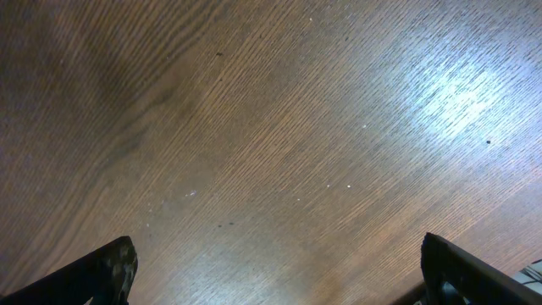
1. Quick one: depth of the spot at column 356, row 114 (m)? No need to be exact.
0.21
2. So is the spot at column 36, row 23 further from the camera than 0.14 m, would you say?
yes
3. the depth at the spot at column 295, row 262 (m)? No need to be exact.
0.27
